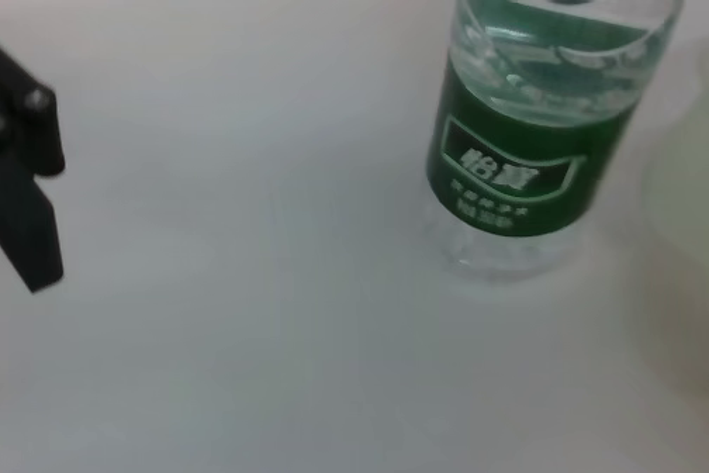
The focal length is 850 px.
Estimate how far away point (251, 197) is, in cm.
33.1
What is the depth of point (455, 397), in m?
0.288
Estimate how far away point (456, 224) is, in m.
0.291
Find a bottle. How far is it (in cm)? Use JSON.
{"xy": [547, 76], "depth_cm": 22.8}
